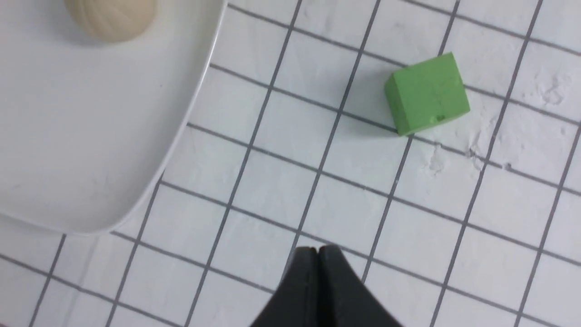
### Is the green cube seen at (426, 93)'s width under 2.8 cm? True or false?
false

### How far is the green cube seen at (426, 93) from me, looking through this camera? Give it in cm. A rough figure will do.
roughly 22 cm

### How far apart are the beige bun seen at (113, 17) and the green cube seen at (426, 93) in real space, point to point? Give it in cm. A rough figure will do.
roughly 18 cm

